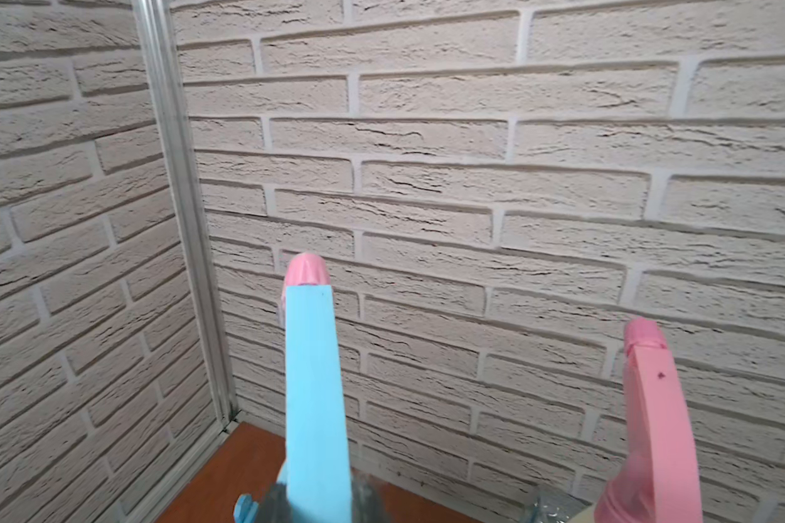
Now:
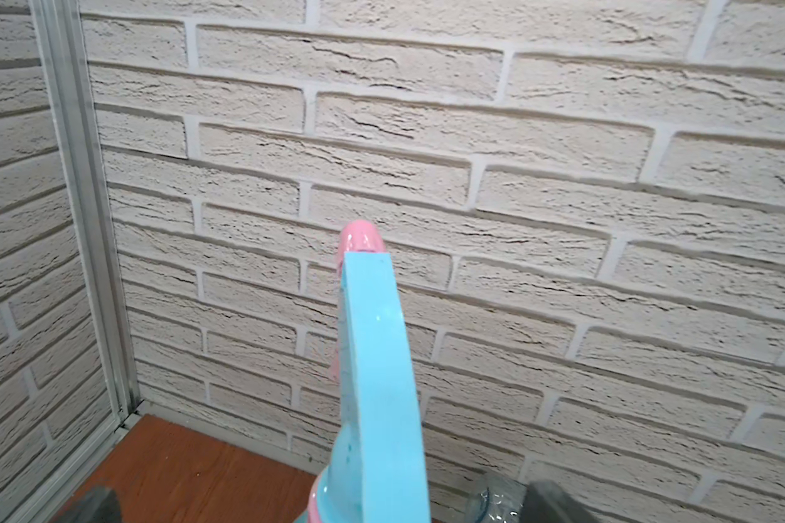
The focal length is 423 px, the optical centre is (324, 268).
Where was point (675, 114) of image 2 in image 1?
[667, 161]
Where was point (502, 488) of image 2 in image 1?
[552, 499]
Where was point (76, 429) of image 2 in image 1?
[190, 431]
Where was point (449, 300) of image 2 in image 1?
[487, 325]
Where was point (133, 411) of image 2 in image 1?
[233, 419]
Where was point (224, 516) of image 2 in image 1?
hidden
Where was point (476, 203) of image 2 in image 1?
[500, 242]
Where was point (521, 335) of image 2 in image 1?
[555, 356]
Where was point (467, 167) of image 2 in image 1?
[488, 213]
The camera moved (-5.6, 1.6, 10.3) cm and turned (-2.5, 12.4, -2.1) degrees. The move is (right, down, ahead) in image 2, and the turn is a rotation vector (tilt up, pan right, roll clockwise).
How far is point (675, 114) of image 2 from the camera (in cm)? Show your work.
In image 1: (667, 161)
Lens distortion: small, but non-square pixels can throw off triangulation
Estimated depth ≈ 34.9 cm
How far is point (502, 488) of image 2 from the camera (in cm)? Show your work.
In image 1: (552, 499)
Lens distortion: small, but non-square pixels can throw off triangulation
Estimated depth ≈ 54.6 cm
